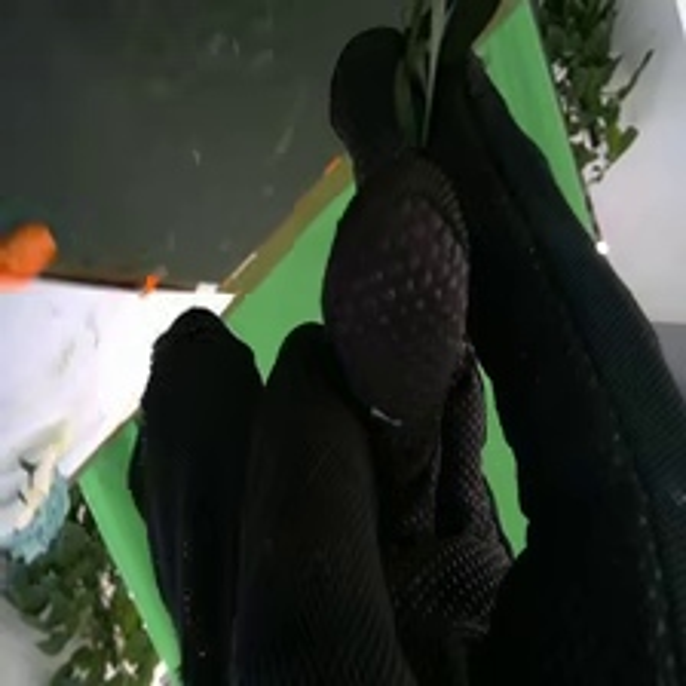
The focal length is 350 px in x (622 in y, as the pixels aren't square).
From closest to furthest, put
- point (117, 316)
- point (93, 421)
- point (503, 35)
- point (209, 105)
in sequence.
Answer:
point (209, 105), point (117, 316), point (93, 421), point (503, 35)

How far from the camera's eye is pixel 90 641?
99.37 inches

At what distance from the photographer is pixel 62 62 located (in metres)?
0.087

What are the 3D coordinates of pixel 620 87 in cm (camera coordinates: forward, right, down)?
(237.5, 189.8, -98.7)

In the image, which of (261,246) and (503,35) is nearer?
(261,246)

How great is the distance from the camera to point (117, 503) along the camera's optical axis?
51.28 inches

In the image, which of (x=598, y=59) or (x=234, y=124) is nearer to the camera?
(x=234, y=124)

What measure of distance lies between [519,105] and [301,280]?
0.845 m

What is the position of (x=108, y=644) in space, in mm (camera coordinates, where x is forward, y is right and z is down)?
(2596, -1800, 1298)

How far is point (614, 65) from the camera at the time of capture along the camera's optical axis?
7.781 ft

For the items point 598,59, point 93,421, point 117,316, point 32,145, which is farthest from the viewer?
point 598,59

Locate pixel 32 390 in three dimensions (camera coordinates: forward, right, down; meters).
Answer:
(0.185, -0.170, 0.015)

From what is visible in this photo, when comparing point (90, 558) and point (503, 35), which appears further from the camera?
point (90, 558)

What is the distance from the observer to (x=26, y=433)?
218 millimetres

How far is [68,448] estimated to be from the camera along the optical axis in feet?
1.013

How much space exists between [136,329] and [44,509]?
13.6 cm

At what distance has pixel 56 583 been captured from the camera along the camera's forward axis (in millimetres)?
2430

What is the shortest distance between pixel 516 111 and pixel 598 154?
5.464 ft

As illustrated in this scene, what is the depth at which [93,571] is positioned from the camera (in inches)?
99.37

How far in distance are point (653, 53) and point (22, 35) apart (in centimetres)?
316.9

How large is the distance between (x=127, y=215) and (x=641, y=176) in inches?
127.42

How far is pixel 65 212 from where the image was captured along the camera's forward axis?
119mm

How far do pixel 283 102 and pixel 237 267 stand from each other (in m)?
0.164
